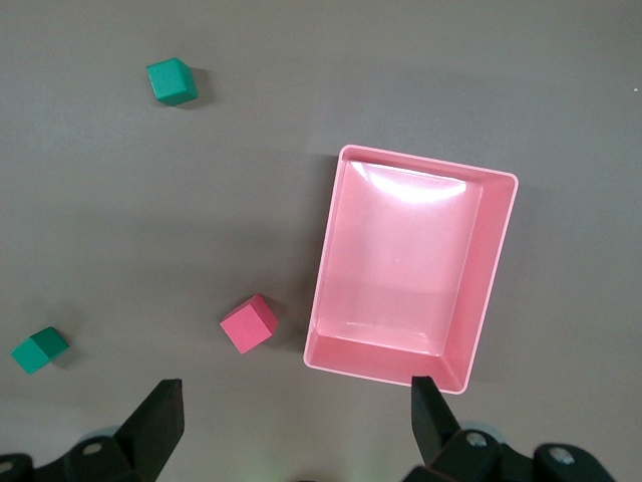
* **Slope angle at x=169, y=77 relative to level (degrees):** 1
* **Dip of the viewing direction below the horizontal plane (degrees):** 81
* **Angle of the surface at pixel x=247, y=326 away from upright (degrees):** 89
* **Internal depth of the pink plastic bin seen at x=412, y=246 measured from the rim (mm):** 94
